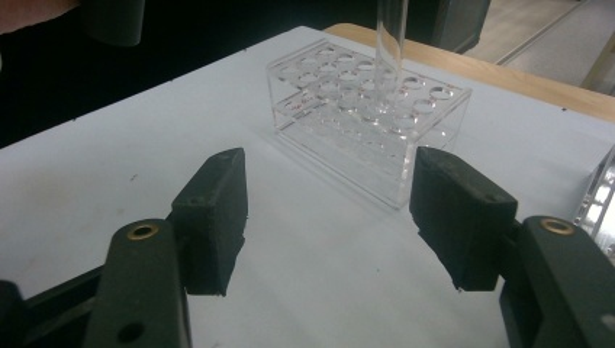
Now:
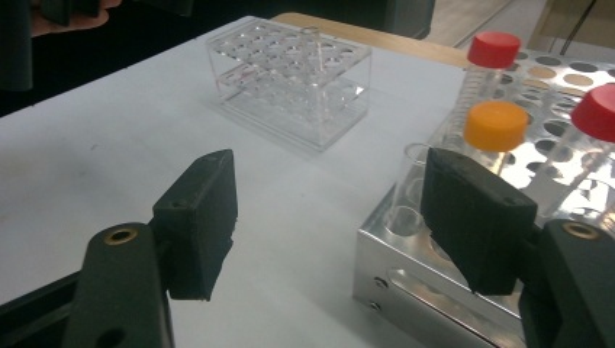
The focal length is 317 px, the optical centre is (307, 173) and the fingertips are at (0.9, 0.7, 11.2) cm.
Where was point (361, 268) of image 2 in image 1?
out of view
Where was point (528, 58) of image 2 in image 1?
out of view
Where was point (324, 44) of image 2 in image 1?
[408, 78]
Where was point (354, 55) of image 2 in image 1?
[450, 98]
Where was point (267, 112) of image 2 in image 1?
[331, 150]
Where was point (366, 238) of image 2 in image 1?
out of view
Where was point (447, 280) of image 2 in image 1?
out of view
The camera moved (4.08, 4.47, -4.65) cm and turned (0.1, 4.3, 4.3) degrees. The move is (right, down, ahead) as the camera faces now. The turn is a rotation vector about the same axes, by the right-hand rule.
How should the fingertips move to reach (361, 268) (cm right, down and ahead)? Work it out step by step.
Same point in image 1: out of view, so can't triangulate
Estimated depth ≈ 17.2 cm
Right of the camera = (x - centre x) * depth / focal length = (361 - 307) * 17.2 / 317 = 2.9 cm
Down from the camera = (y - centre y) * depth / focal length = (268 - 173) * 17.2 / 317 = 5.2 cm
Offset = (right, down, depth) - fingertips = (2.9, 5.2, 17.2) - (0.9, 0.7, 11.2) = (2.0, 4.5, 6.0) cm
Between the fingers? no
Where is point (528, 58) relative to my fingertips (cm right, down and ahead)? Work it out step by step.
Same point in image 1: out of view, so can't triangulate
Estimated depth ≈ 26.0 cm
Right of the camera ≈ 18.4 cm
Down from the camera ≈ -9.6 cm
Offset = (right, down, depth) - fingertips = (18.4, -9.6, 26.0) - (0.9, 0.7, 11.2) = (17.5, -10.3, 14.8) cm
Between the fingers? no
